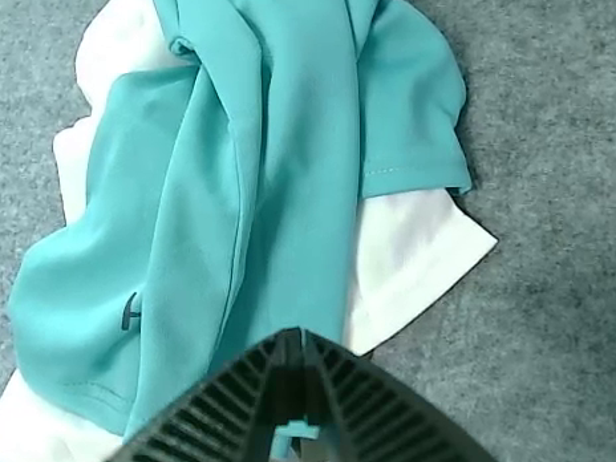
Between the teal shirt at [247, 163] and the spot at [302, 377], the object deeper in the scene is the teal shirt at [247, 163].
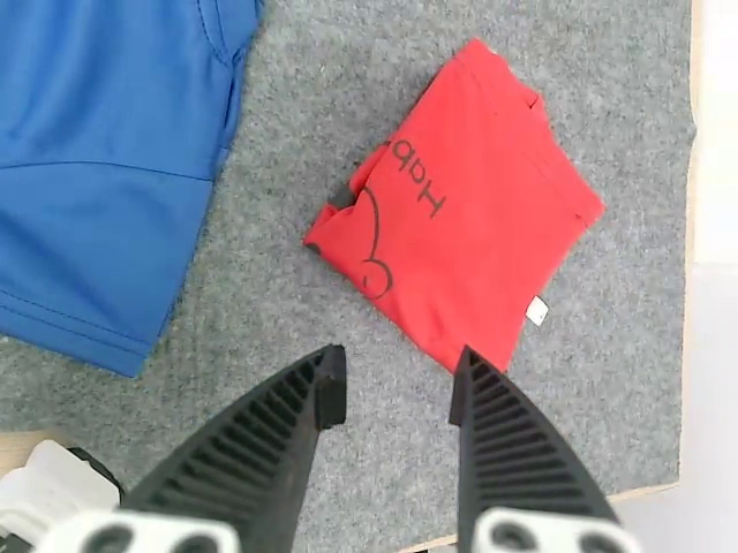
Between the red shirt at [461, 247] and the spot at [158, 277], the object deeper in the scene is the red shirt at [461, 247].
